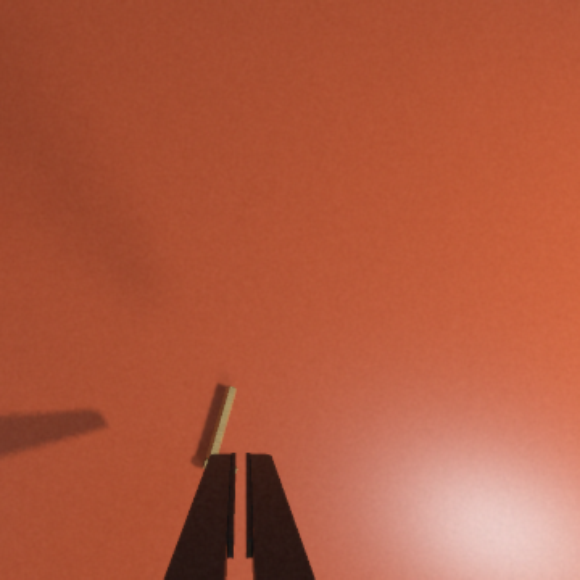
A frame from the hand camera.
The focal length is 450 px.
[request] Tell me the end-effector-frame translation to point column 20, row 110. Answer in cm.
[reply] The gripper-frame move from the fingertips to point column 20, row 110 is 9.9 cm to the left, 11.9 cm up and 8.5 cm forward.
[request] Would you say the hex key is less than 1.5 cm from the gripper's fingertips?
[reply] No.
[request] What's the hand-relative offset to point column 192, row 41, in cm?
[reply] Relative to the jaws and in their own frame, point column 192, row 41 is 2.6 cm to the left, 16.0 cm up and 13.4 cm forward.
